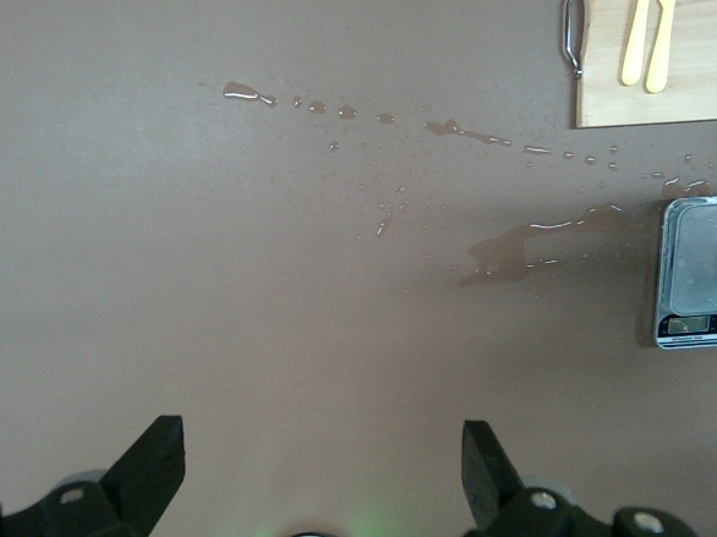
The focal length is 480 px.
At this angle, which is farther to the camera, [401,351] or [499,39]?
[401,351]

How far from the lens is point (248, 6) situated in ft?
1.804

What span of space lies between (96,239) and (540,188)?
0.575 m

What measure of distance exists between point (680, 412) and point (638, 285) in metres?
0.211

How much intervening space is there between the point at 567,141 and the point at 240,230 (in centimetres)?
43.0

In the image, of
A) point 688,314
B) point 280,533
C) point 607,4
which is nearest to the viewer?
point 607,4

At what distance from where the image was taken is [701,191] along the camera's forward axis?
616 mm

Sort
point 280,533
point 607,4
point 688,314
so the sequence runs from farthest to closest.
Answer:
point 280,533 → point 688,314 → point 607,4

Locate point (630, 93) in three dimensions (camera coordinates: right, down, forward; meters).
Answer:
(0.332, -0.214, 0.577)

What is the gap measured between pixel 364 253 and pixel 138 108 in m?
0.330

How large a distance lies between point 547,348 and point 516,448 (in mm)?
159

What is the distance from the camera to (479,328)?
649 mm

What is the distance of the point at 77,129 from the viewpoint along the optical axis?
0.574 metres

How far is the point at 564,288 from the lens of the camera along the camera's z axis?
2.099 feet

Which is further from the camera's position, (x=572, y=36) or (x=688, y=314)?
(x=688, y=314)

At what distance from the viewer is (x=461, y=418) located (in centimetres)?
67.8

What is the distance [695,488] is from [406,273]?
55.9 cm

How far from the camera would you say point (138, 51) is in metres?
0.557

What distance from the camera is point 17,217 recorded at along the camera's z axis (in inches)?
23.40

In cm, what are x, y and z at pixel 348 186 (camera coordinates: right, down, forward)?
(-1.3, -10.4, 60.1)

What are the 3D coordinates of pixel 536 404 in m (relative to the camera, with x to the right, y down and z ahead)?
(0.254, 0.194, 0.677)

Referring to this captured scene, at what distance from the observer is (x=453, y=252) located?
2.047 feet

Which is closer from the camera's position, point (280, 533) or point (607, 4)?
point (607, 4)
